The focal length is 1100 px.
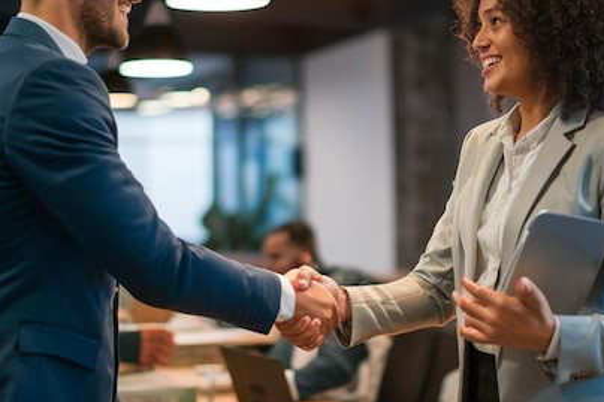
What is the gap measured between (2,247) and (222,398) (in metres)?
2.30

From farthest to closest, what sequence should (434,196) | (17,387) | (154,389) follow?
(434,196) → (154,389) → (17,387)

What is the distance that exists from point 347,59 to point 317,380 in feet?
21.2

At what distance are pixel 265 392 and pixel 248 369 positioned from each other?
0.08m

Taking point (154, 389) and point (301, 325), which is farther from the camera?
point (154, 389)

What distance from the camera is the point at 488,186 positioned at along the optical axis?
1.97m

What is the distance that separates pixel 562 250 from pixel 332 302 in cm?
63

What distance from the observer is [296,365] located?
177 inches

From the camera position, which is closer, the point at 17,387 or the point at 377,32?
the point at 17,387

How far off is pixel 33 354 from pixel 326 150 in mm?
9012

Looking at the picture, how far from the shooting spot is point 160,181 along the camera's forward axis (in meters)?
11.1

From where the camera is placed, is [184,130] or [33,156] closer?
[33,156]

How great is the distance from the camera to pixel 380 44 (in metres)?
9.31

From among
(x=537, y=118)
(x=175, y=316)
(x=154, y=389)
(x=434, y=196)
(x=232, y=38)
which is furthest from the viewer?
(x=232, y=38)

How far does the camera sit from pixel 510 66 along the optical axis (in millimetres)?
1920

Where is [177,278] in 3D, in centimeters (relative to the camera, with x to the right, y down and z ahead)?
(-20, 13, 180)

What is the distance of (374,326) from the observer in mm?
2154

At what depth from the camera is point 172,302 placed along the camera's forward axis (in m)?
1.81

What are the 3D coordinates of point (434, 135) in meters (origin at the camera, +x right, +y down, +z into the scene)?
(1.08, -0.53, 8.93)

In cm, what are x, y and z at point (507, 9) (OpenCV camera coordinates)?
(36, -33, 191)

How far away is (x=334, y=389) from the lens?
4.12 metres

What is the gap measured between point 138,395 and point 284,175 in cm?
764

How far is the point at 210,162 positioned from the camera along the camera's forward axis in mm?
11143
